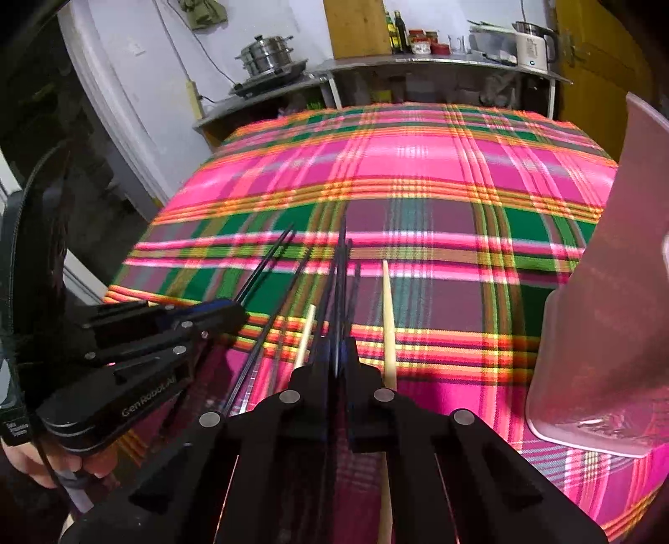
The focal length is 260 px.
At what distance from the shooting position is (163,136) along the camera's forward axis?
875 millimetres

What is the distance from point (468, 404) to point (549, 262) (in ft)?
0.396

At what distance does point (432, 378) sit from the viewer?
124 millimetres

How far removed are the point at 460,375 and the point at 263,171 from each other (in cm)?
31.5

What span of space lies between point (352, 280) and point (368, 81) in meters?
1.357

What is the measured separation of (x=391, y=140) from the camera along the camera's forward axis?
0.274 m

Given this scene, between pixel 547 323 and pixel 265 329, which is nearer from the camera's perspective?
pixel 547 323

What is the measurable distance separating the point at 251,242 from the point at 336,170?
0.383 feet

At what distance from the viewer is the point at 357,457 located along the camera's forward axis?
109mm

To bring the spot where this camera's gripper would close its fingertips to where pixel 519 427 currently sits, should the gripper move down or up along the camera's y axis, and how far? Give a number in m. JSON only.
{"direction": "down", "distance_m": 0.041}

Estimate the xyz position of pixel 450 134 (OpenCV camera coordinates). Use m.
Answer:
(0.149, -0.184, 0.263)

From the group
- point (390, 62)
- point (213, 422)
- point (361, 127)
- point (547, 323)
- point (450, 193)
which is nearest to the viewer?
point (213, 422)

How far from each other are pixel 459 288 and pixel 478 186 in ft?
0.372

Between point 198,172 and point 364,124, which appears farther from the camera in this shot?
point 198,172

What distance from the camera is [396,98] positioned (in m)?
1.098

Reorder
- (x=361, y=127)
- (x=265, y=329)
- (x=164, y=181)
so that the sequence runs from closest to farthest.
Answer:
(x=265, y=329) → (x=361, y=127) → (x=164, y=181)

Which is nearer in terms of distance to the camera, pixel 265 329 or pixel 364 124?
pixel 265 329

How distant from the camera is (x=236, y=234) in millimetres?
240

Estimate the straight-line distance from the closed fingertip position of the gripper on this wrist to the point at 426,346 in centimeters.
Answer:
5.2

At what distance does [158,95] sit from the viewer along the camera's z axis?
2.464 feet

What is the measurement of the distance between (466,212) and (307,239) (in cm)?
13.1

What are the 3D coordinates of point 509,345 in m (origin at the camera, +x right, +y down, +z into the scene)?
(0.102, 0.037, 0.120)

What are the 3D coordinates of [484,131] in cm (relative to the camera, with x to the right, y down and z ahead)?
(20.9, -20.4, 26.4)

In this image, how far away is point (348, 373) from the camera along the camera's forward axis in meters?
0.093

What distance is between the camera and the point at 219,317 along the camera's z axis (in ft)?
0.497

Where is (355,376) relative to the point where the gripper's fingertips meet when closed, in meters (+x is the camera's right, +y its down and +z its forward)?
(0.008, -0.001, -0.038)

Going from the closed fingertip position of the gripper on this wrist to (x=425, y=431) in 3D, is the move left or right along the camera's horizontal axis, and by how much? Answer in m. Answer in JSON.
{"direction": "right", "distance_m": 0.026}
